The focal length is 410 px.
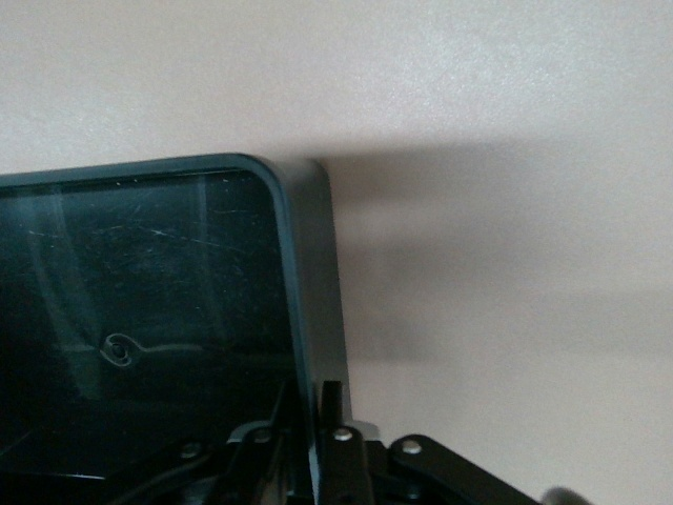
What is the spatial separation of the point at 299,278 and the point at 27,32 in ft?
0.71

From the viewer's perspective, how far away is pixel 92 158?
231 mm

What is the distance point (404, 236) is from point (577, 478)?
0.17m

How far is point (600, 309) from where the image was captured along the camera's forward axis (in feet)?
0.66

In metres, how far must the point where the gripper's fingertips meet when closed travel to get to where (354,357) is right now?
0.08

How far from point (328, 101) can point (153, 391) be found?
0.22 m

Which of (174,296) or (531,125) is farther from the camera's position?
(174,296)

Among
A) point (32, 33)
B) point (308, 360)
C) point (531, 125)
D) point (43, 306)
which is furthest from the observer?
point (43, 306)

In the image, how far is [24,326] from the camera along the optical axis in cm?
27.9

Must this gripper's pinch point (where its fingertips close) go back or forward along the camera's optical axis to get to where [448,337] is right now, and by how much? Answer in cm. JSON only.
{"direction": "forward", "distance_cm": 5.7}

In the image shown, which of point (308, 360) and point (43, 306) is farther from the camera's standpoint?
point (43, 306)

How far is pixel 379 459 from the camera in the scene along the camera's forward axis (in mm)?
113

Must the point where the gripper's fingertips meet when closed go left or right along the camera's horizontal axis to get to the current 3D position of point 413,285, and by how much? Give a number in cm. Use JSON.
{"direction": "right", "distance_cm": 5.1}

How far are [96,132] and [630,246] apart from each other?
0.28 metres

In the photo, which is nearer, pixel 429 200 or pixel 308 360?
pixel 308 360

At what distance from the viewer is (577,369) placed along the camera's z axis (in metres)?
0.21

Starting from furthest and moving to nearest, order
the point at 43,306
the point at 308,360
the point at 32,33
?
the point at 43,306
the point at 32,33
the point at 308,360

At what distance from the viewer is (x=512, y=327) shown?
212mm

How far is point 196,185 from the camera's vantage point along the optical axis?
8.88 inches

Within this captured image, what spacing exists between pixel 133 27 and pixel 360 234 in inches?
6.15

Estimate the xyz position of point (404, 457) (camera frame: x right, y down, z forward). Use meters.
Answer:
(0.017, 0.053, 0.105)

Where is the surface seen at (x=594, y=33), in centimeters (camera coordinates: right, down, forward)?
(10.6, -9.2, 16.8)

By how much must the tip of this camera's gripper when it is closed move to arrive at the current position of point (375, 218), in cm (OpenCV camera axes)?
(3.0, -7.8, 4.7)

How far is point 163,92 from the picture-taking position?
211 millimetres

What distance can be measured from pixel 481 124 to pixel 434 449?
143mm

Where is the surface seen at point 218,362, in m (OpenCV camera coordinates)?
(-0.076, 0.068, 0.256)

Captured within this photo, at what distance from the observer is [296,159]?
0.670ft
